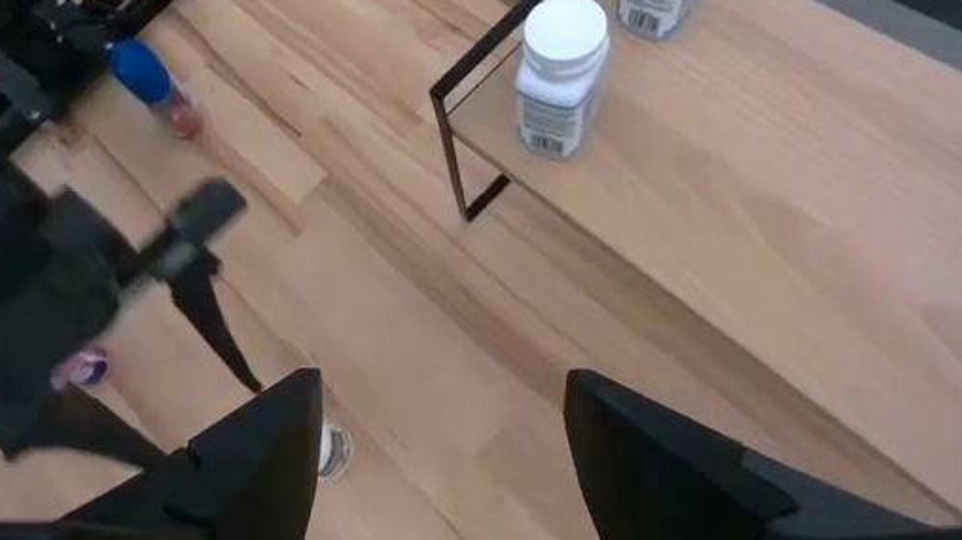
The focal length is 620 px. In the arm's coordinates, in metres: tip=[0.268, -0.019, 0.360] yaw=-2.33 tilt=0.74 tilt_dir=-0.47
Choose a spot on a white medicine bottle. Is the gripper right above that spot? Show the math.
White medicine bottle: at (563, 63)
Going straight down, the gripper lands at: (537, 480)
Error right in the picture: about 0.037 m
Error up in the picture: about 0.181 m
Picture right, in the arm's axes = (cos(yaw), sin(yaw)) = (cos(-2.33), sin(-2.33)) = (-0.688, -0.725)
Picture up, in the arm's axes = (-sin(yaw), cos(yaw)) = (0.725, -0.688)
Move = error right * picture right + error up * picture up = 0.037 * (-0.688, -0.725) + 0.181 * (0.725, -0.688) = (0.106, -0.151) m
Goal = tip + move = (0.268, -0.019) + (0.106, -0.151) = (0.374, -0.170) m
Distance to move = sqrt(0.106^2 + (-0.151)^2) = 0.184 m
Lined up (within 0.02 m)? 0.184 >= 0.02, so no
